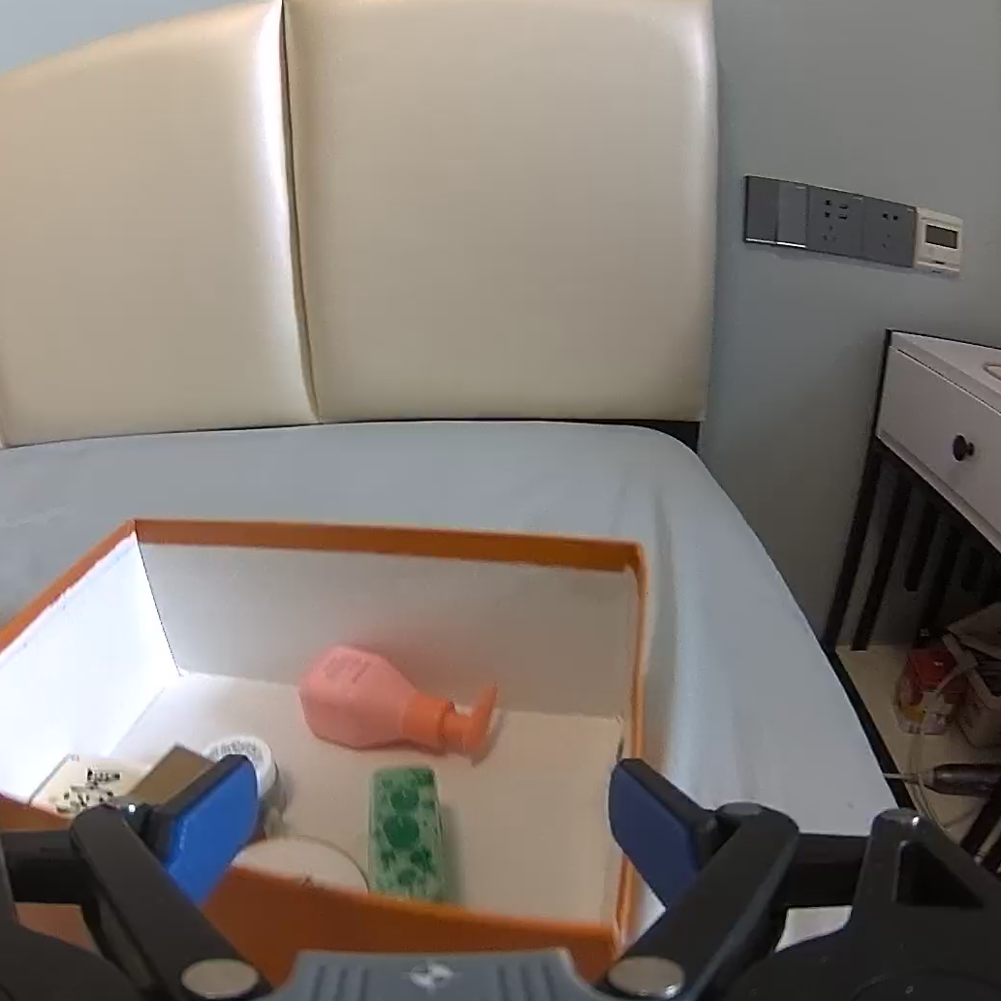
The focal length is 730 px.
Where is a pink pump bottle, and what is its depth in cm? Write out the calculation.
Location: (370, 694)
Edges: (298, 682), (492, 738)
Apparent size = sqrt((492 - 298)^2 + (738 - 682)^2) = 202 px
Physical size: about 11.0 cm
Depth = focal length * physical size / apparent size = 730 * 11.0 / 202 = 39.8 cm
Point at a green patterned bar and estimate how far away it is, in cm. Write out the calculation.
Location: (411, 830)
Edges: (368, 838), (444, 831)
Apparent size = sqrt((444 - 368)^2 + (838 - 831)^2) = 76 px
Physical size: about 3.2 cm
Depth = focal length * physical size / apparent size = 730 * 3.2 / 76 = 30.7 cm
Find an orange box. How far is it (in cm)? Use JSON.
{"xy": [391, 544], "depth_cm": 37.9}
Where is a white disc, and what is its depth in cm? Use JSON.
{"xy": [307, 860], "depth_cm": 30.6}
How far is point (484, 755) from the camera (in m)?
0.392
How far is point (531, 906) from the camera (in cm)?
30.9
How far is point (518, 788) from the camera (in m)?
0.370
